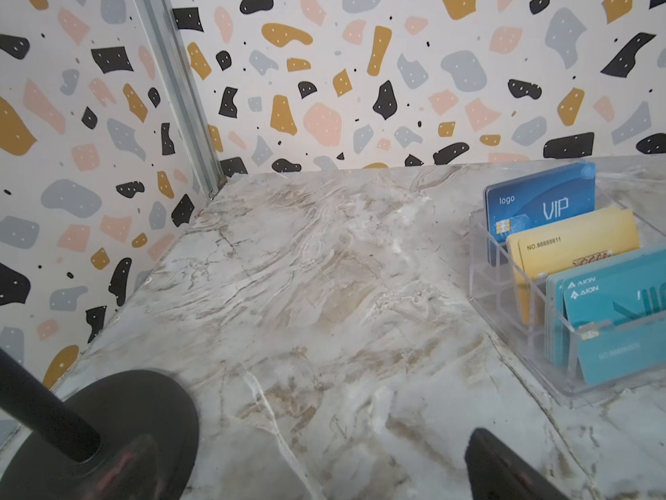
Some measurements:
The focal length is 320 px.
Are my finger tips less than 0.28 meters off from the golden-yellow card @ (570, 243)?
Yes
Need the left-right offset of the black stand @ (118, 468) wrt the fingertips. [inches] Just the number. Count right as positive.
-1.9
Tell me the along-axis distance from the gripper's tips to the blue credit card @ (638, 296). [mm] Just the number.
96
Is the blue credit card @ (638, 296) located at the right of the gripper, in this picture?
Yes
